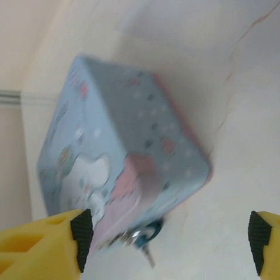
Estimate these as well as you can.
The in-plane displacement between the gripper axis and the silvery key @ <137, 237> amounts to 2.9 centimetres to the left and 9.8 centimetres down.
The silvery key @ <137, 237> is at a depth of 20.5 centimetres.
